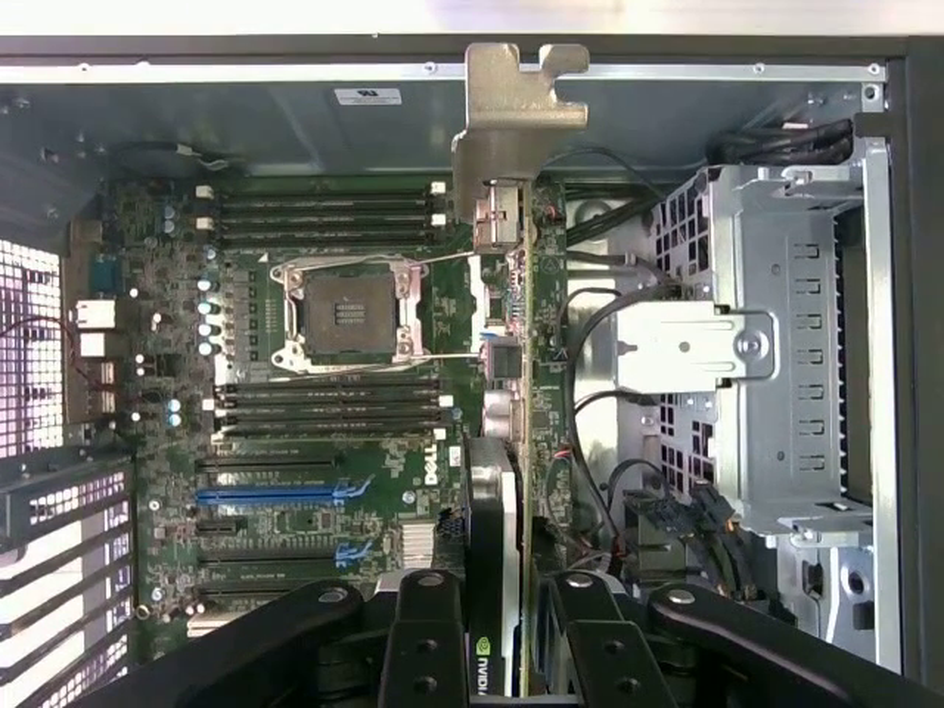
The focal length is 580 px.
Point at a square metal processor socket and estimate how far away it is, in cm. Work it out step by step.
Location: (348, 309)
Edges: (304, 313), (396, 313)
Size in pixels = 396 − 304 = 92 px
Real size ≈ 5.9 cm
Distance from the camera = focal length × real size / size in pixels = 580 × 5.9 / 92 = 37.2 cm
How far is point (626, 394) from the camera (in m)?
0.394
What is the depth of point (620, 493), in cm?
38.7
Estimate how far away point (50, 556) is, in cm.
29.8
